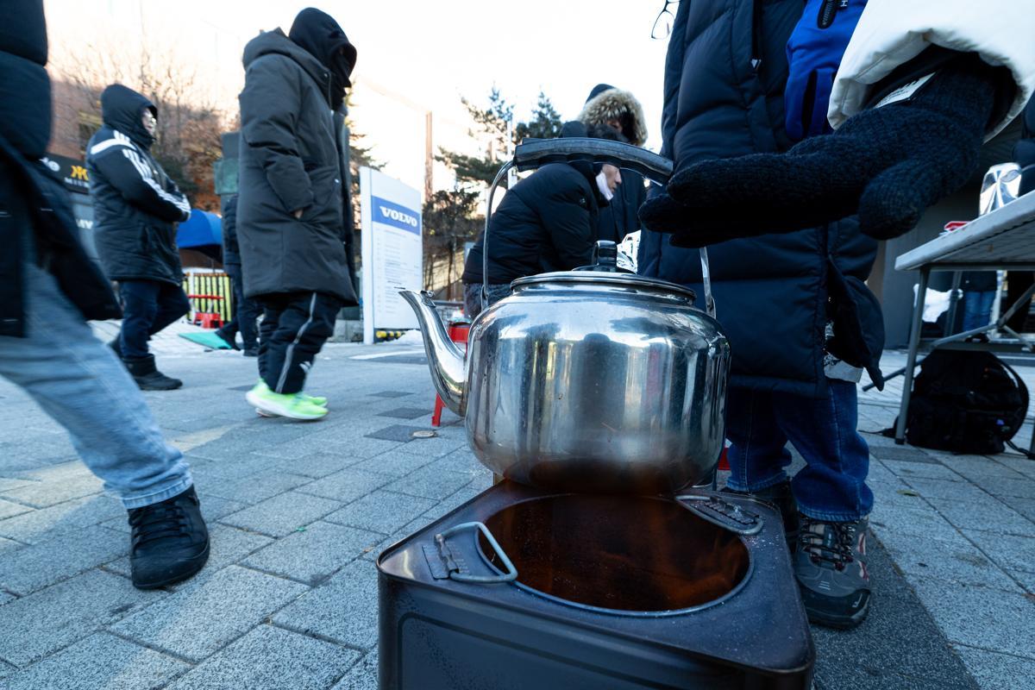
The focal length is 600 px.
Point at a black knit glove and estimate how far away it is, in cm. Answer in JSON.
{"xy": [842, 169], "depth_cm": 38.8}
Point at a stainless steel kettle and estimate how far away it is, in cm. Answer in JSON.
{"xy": [586, 368], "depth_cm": 42.8}
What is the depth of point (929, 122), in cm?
39.3
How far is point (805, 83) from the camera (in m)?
0.58
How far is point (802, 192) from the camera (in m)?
0.40
